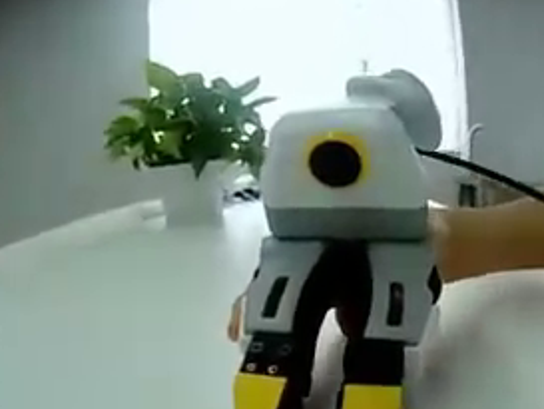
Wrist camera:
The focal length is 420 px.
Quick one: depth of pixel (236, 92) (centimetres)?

Depth: 92.4 cm.

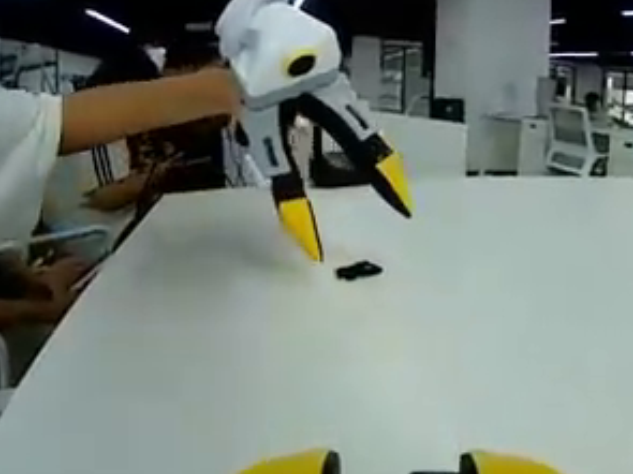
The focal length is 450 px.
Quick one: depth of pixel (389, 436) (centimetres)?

Depth: 16.7 cm.

